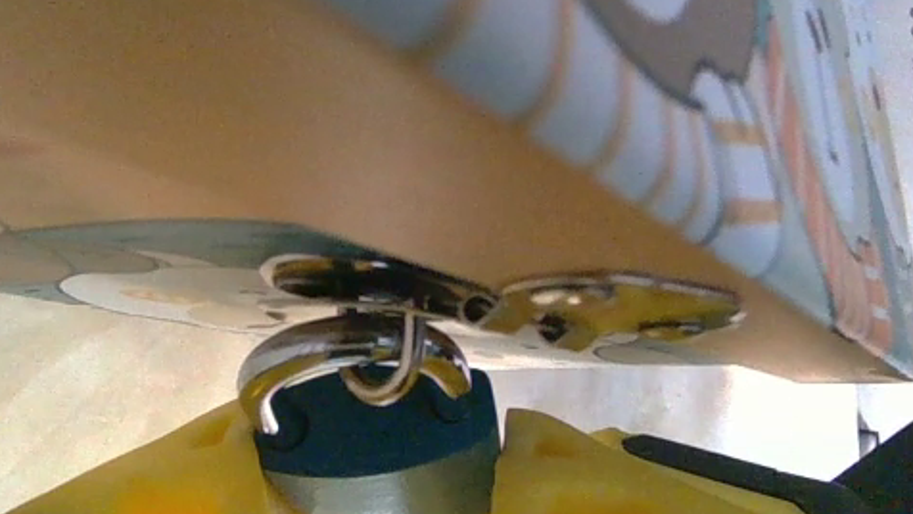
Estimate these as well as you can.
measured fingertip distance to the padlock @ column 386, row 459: 1.8 cm.
